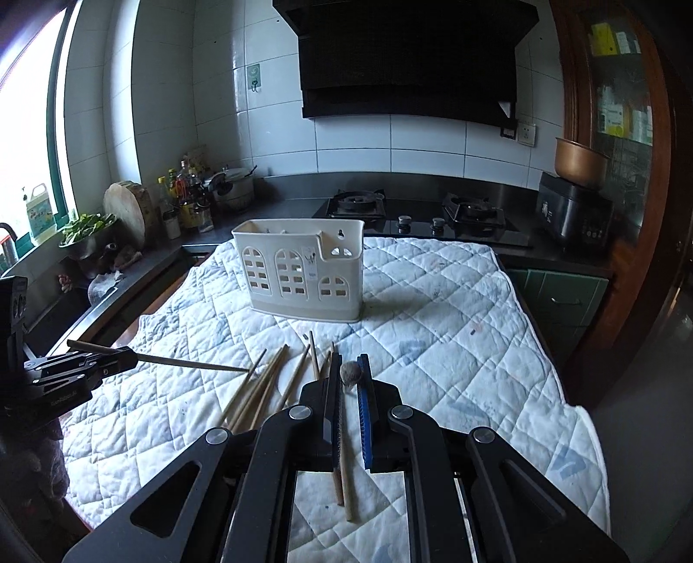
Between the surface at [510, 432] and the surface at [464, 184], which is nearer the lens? The surface at [510, 432].
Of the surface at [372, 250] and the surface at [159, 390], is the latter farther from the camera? No.
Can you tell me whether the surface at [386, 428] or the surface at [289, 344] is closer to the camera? The surface at [386, 428].
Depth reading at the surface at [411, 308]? 439 mm.
